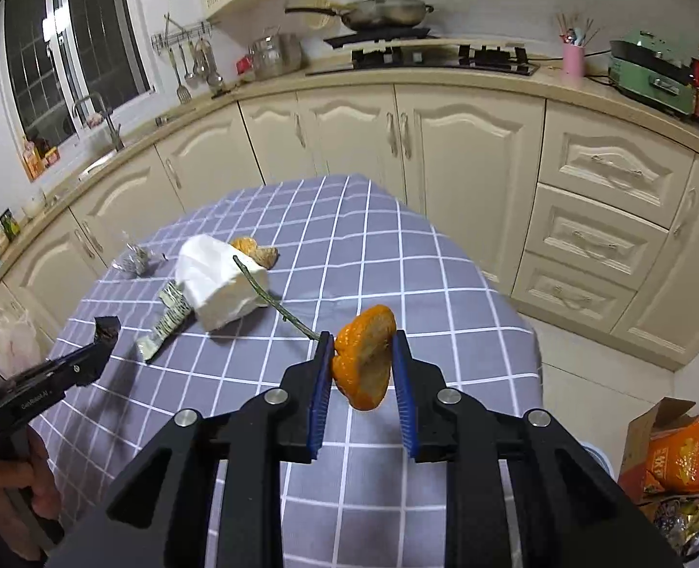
Operator: Locate a tissue and estimate the distance from the camera (inches).
Robot: <220, 282>, 9 inches
